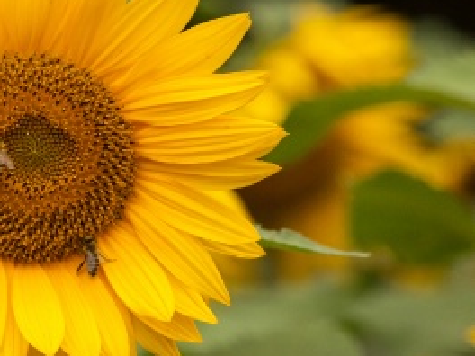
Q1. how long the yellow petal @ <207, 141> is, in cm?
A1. 5.2 centimetres

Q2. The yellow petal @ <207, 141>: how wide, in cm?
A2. 1.4 centimetres

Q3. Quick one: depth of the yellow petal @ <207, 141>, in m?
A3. 0.890 metres

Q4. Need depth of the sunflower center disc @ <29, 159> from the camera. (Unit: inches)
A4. 35.9 inches

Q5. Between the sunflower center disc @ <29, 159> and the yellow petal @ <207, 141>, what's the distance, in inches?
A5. 2.7 inches

